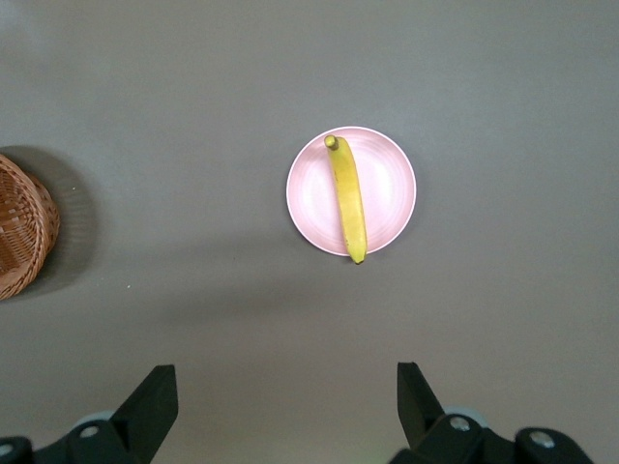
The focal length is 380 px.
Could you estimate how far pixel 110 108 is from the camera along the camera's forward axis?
59.2 cm

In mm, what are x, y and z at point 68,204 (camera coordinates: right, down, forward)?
(-405, -48, 617)

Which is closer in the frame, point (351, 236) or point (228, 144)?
point (351, 236)

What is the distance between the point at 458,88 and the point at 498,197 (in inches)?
7.01

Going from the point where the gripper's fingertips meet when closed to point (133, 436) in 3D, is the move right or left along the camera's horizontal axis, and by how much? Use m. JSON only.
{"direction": "left", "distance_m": 0.044}

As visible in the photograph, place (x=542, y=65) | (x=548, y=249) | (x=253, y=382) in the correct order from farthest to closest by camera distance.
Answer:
(x=253, y=382), (x=548, y=249), (x=542, y=65)

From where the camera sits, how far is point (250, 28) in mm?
565

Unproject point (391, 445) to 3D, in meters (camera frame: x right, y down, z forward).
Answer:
(0.138, 0.369, 0.647)

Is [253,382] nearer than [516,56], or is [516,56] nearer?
[516,56]

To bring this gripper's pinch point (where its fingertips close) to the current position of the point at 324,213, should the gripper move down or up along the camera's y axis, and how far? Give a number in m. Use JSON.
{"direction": "up", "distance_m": 0.092}

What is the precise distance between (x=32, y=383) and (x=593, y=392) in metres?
0.970

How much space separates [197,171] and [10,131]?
317 mm

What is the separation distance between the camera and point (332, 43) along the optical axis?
562 mm

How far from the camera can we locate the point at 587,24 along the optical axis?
1.773 ft

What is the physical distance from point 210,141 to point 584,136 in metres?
0.574

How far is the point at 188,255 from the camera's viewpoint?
61.9 centimetres

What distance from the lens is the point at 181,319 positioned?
2.086 feet

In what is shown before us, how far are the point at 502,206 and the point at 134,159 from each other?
589 mm

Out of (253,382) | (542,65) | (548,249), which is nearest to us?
(542,65)

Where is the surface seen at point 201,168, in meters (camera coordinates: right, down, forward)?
(-0.176, -0.104, 0.598)

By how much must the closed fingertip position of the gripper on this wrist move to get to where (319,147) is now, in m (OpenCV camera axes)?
(0.023, -0.191, 0.407)

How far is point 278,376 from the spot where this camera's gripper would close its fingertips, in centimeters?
51.4

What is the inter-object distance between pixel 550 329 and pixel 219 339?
21.61 inches

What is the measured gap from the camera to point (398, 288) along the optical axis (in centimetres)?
60.8

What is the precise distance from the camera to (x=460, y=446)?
0.309 feet

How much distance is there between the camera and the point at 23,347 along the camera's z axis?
658 millimetres
